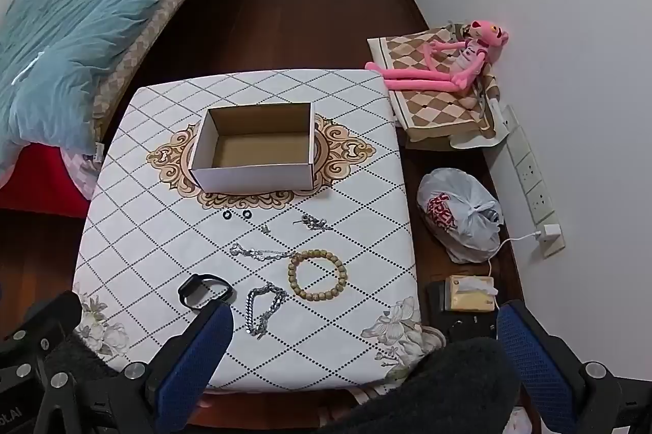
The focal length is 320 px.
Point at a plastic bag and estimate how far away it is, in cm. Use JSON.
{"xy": [462, 214], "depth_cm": 78.8}
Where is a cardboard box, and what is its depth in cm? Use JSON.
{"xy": [249, 149], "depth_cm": 49.5}
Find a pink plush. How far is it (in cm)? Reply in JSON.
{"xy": [485, 41], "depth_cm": 79.0}
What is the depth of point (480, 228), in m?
0.813
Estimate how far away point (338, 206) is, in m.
0.470
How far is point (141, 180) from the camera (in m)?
0.452
